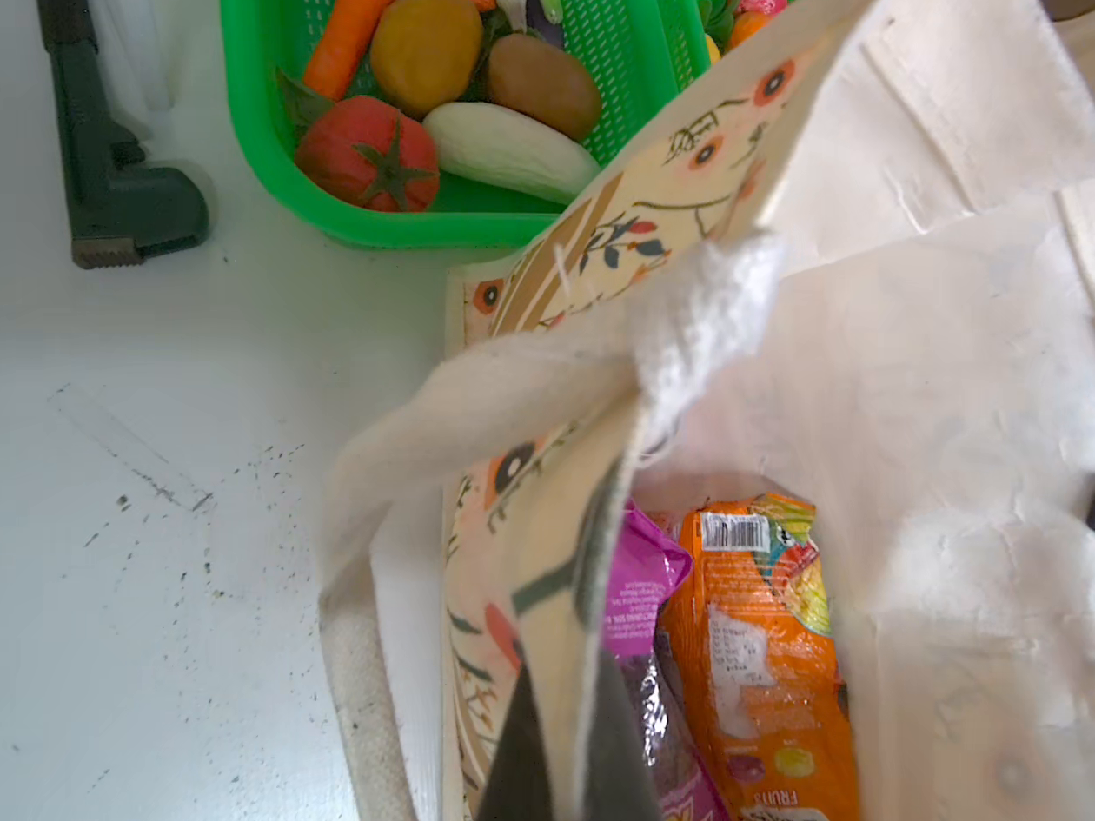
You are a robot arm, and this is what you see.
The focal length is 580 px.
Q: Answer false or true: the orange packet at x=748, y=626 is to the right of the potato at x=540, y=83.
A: True.
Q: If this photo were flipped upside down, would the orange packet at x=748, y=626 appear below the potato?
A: No.
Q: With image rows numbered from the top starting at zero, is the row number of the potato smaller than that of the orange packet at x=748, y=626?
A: Yes.
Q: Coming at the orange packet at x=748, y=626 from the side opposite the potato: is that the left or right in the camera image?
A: Right.
